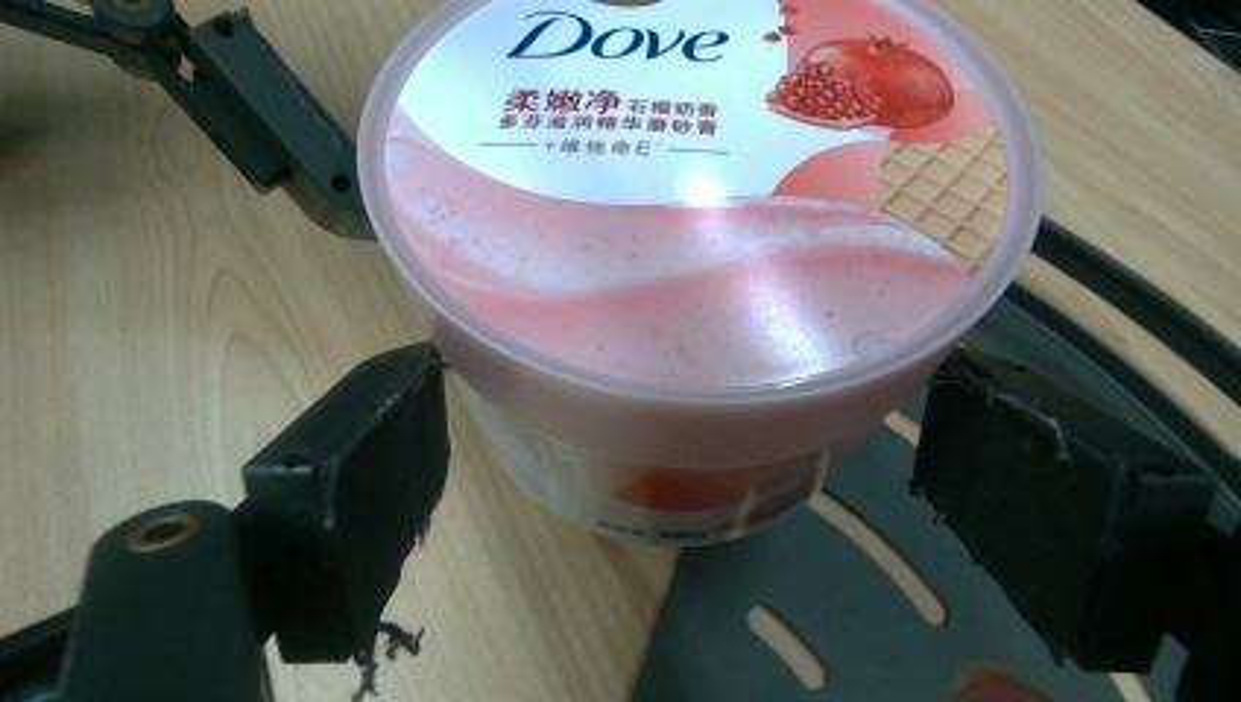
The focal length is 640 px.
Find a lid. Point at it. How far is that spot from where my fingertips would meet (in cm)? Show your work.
Where the fingertips would meet: pixel (669, 387), depth ≈ 11.2 cm
Lid: pixel (700, 191), depth ≈ 7.4 cm
Forward = object depth - fingertip depth = 7.4 - 11.2 = -3.8 cm
Right of the fingertips ≈ 0.1 cm
Down from the fingertips ≈ -2.5 cm
Straight-line distance = sqrt(forward^2 + right^2 + down^2) = sqrt((-3.8)^2 + 0.1^2 + (-2.5)^2) = 4.5 cm
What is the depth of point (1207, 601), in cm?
6.1
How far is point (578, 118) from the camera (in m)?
0.080
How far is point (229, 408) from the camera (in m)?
0.194
